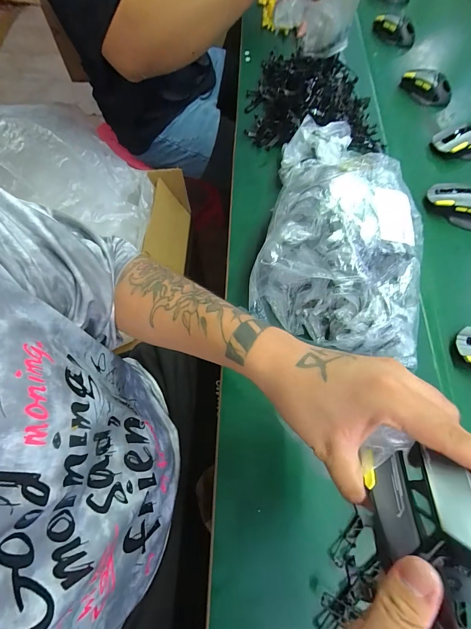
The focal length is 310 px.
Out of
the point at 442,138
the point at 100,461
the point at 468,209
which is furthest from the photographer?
the point at 442,138

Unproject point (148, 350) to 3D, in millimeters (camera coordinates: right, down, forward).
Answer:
(-160, 67, 572)

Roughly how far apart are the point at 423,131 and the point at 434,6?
81.2 cm

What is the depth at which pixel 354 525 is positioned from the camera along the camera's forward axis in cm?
35.5

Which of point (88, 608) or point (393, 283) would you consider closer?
point (88, 608)

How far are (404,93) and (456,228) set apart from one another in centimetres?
34.8

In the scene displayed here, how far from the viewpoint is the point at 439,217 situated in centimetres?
52.5

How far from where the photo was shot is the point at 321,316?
418mm

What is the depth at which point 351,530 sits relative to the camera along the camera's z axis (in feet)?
1.16

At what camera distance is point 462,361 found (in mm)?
421

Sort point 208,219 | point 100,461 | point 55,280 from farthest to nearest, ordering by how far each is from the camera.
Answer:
point 208,219 → point 100,461 → point 55,280

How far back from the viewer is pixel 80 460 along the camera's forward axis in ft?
0.82

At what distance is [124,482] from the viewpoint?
0.32m

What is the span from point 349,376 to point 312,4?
516 mm

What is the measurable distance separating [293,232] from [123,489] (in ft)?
1.10

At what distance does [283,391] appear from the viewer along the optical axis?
228 millimetres

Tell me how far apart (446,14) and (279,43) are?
2.598 feet

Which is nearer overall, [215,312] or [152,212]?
[215,312]

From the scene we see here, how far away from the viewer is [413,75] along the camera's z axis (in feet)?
2.06

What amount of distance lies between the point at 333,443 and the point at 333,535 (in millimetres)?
222

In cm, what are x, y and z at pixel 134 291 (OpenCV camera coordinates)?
(-10.5, -2.3, 32.0)

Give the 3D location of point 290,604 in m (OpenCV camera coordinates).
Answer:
(0.060, 0.313, 0.335)

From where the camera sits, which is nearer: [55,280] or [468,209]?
[55,280]
